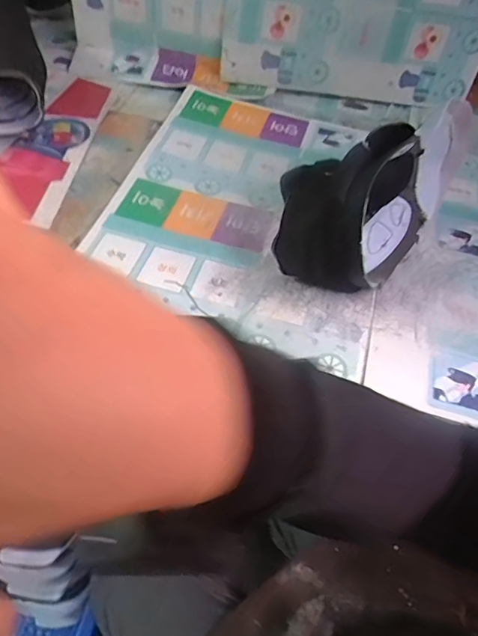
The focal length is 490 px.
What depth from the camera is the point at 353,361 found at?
574mm

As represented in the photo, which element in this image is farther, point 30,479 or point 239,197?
point 239,197

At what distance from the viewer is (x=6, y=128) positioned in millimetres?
769

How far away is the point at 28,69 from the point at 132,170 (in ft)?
0.765

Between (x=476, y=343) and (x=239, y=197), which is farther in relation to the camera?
(x=239, y=197)

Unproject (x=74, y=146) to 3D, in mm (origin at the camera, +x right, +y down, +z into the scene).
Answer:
(-267, -280, 790)

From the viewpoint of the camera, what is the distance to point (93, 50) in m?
0.944

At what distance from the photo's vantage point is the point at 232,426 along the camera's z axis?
146 millimetres

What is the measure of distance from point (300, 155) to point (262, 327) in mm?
400

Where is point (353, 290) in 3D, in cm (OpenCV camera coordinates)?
(14.8, -3.5, 62.8)

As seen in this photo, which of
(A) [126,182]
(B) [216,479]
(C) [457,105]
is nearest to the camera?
(B) [216,479]

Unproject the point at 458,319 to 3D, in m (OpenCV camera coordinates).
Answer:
(0.289, 0.001, 0.642)

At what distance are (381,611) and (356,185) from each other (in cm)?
49.6

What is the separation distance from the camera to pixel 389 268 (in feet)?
2.229

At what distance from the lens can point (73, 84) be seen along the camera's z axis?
0.911 m

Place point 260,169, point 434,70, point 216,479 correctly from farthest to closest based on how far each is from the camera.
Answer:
1. point 434,70
2. point 260,169
3. point 216,479

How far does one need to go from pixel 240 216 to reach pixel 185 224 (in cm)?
8.2

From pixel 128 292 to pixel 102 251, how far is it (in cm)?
52.6

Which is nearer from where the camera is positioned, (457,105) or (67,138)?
(457,105)

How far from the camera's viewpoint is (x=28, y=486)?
11.5cm

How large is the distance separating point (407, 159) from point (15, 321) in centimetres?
61.7

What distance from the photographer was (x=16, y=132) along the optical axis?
0.776 metres

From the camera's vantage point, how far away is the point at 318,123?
2.947 ft
